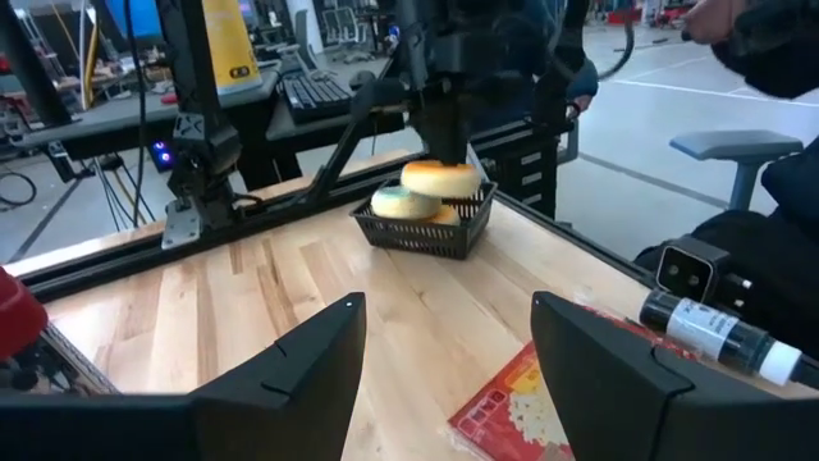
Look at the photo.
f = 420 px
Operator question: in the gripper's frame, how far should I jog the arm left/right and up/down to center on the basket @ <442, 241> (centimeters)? 2.1cm right, then 11.0cm down.
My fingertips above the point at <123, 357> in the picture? Yes.
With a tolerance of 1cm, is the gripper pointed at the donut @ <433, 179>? No.
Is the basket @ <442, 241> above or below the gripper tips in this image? Above.
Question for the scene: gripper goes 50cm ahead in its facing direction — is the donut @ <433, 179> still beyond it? No.
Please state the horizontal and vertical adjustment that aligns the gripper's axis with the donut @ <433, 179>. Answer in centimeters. 0.8cm right, then 3.4cm down.
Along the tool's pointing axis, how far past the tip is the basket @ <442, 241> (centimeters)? 33.7cm.
